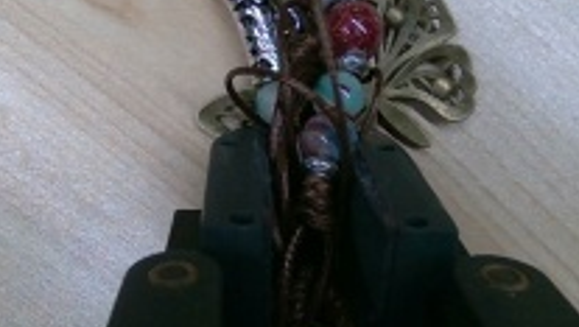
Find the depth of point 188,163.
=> 10.9 cm.
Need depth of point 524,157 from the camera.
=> 11.3 cm.
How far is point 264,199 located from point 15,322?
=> 6.0 cm.
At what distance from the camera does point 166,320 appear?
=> 6.3 cm.
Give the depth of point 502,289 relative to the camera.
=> 7.0 cm.
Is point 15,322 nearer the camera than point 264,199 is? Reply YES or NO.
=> NO.
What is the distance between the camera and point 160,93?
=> 10.8 cm.
